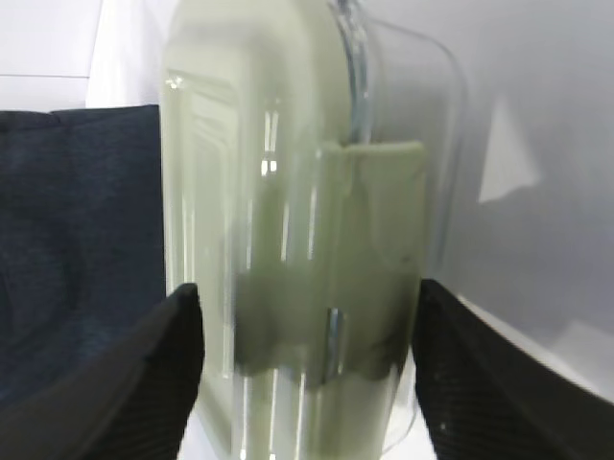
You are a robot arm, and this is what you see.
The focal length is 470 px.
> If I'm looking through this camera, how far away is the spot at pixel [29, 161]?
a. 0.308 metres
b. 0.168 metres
a
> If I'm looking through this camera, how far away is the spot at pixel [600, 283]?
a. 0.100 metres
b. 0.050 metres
a
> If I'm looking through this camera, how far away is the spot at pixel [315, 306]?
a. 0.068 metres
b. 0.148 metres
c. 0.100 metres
c
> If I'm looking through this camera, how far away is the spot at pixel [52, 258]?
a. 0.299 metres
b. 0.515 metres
a
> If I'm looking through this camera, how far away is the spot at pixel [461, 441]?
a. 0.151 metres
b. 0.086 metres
b
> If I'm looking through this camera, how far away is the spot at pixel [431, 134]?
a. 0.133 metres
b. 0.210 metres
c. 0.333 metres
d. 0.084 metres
a
